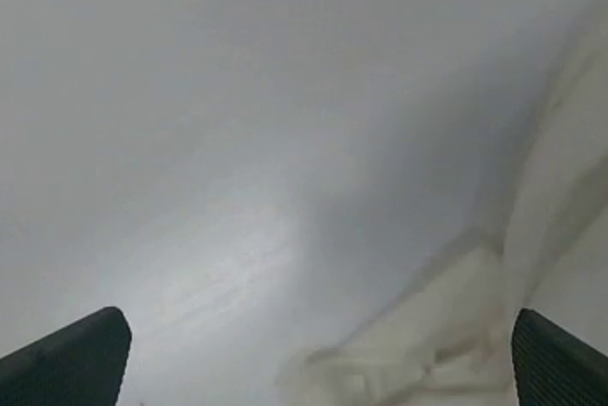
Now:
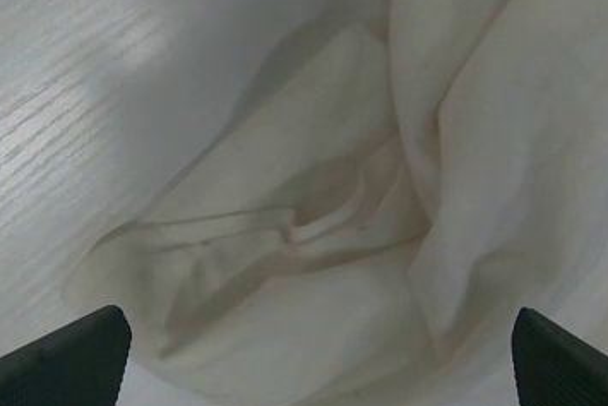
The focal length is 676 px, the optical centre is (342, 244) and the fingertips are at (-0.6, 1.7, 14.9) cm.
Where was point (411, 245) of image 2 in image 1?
[506, 388]
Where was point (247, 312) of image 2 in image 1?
out of view
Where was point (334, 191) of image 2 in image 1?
[461, 346]
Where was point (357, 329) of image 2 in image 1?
out of view
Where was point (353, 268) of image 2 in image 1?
[469, 397]
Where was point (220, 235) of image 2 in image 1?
[384, 364]
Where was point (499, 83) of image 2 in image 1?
[574, 288]
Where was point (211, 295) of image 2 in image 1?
[375, 402]
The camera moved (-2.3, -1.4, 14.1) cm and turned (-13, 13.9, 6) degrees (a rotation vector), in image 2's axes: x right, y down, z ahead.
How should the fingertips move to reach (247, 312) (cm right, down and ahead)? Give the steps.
Same point in image 1: out of view, so can't triangulate
Depth ≈ 24.9 cm
Right of the camera = (x − centre x) × depth / focal length = (247 − 342) × 24.9 / 676 = -3.5 cm
Down from the camera = (y − centre y) × depth / focal length = (312 − 244) × 24.9 / 676 = 2.5 cm
Offset = (right, down, depth) − fingertips = (-3.5, 2.5, 24.9) − (-0.6, 1.7, 14.9) = (-2.9, 0.8, 10.0) cm
Between the fingers? no
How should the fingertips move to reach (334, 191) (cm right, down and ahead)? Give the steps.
Same point in image 1: (461, 346)
Lens distortion: small
Corrected for the turn = (461, 346) rotated by (13, -13.9, -6) degrees = (297, 187)
Parallax in x = 297 − 334 = -37 px
Pixels from centre = 297 − 342 = -45 px
Depth = (focal length × move right − pixels from centre × move ahead) / parallax = (676 × (-2.3) − (-45) × 14.1) / (-37) = (-1554.8 − (-634.5)) / (-37) = -920.3 / (-37) = 24.9 cm
Right of the camera = (x − centre x) × depth / focal length = (334 − 342) × 24.9 / 676 = -0.3 cm
Down from the camera = (y − centre y) × depth / focal length = (191 − 244) × 24.9 / 676 = -2.0 cm
Offset = (right, down, depth) − fingertips = (-0.3, -2.0, 24.9) − (-0.6, 1.7, 14.9) = (0.3, -3.7, 10.0) cm
Between the fingers? no
